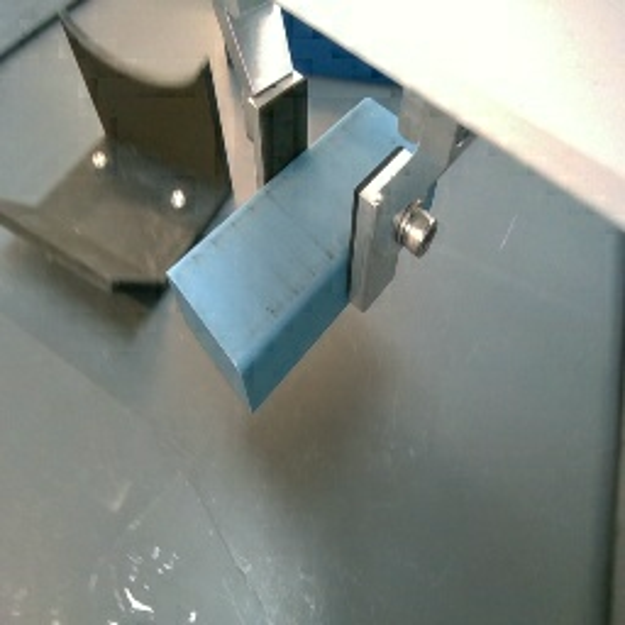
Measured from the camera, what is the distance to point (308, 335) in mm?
129

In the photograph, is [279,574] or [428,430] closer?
[279,574]

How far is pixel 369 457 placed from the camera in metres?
0.188

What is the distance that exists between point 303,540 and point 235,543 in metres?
0.031

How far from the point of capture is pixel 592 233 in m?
0.246

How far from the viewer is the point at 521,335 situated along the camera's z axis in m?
0.215

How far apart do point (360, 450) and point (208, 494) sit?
76mm

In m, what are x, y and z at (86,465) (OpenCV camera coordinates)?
(-0.111, 0.058, 0.192)

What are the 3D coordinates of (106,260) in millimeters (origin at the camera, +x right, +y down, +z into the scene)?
(-118, -23, 225)

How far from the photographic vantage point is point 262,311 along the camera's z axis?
115 millimetres

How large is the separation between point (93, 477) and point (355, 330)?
149 millimetres

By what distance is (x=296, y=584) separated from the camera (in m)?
0.165

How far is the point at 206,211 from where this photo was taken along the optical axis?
0.853 ft

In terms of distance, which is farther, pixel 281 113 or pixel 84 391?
pixel 84 391

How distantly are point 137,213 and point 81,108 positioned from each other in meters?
0.139

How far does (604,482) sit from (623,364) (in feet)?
0.185

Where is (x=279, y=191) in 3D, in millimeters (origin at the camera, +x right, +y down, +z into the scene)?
(-9, -32, 136)

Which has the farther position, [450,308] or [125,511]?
[450,308]

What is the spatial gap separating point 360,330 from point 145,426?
124 mm

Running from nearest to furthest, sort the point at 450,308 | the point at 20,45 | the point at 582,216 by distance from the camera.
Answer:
the point at 450,308, the point at 582,216, the point at 20,45

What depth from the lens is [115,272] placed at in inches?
8.31

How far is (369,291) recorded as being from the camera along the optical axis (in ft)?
0.416

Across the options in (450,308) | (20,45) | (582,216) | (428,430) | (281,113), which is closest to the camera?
(281,113)
